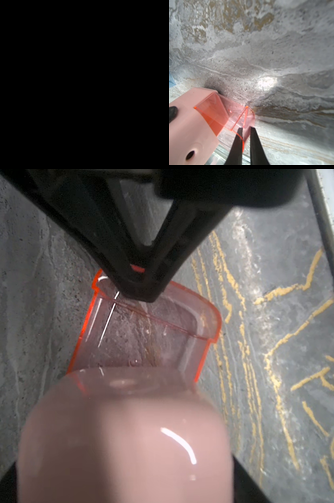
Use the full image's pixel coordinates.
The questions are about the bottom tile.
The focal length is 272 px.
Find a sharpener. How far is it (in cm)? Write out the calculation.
Pixel: (142, 337)
Edge pixels: (84, 321), (214, 342)
Size in pixels = sqrt((214 - 84)^2 + (342 - 321)^2) = 132 px
True size: about 6.7 cm
Depth = focal length * true size / size in pixels = 272 * 6.7 / 132 = 13.8 cm
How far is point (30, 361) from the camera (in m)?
0.144
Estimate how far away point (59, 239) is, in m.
0.146
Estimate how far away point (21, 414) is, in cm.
14.3
